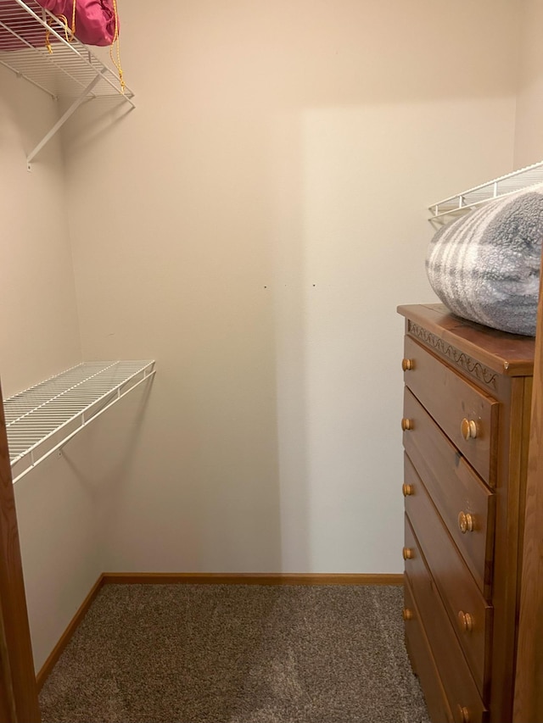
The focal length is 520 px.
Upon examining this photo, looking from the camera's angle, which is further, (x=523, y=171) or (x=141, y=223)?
(x=141, y=223)

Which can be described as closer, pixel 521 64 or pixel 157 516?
pixel 521 64

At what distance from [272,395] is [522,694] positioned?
1287mm

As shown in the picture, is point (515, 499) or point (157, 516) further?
point (157, 516)

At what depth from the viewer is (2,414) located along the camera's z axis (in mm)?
637

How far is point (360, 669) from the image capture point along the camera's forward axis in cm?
158

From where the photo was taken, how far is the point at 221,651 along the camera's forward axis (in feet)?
5.49

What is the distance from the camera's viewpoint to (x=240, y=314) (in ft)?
6.07

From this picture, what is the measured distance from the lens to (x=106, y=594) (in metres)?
1.98

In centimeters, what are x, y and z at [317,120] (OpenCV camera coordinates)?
(15, -79, 171)

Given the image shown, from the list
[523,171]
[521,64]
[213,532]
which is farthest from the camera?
[213,532]

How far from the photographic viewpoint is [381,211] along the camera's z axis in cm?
176

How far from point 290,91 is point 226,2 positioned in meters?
0.34

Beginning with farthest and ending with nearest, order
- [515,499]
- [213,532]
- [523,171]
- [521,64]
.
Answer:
[213,532], [521,64], [523,171], [515,499]

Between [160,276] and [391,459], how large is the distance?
1.06 meters

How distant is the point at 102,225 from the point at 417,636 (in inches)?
63.9

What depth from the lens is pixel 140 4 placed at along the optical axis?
1683mm

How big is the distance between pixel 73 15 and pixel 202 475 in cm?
146

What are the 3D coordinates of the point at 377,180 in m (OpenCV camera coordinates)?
(0.35, -0.60, 1.74)

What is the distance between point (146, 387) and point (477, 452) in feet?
4.34

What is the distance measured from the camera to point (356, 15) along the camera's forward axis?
5.40 feet

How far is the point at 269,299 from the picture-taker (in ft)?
6.02

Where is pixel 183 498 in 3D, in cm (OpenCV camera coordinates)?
(-33, 52, 199)
